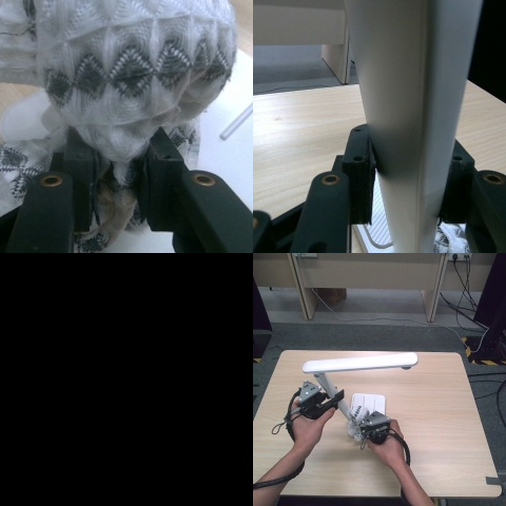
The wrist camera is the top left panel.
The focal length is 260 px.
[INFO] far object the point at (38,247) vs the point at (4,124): the point at (4,124)
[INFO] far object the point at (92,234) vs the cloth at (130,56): the point at (92,234)
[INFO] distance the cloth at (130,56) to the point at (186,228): 4.7 cm
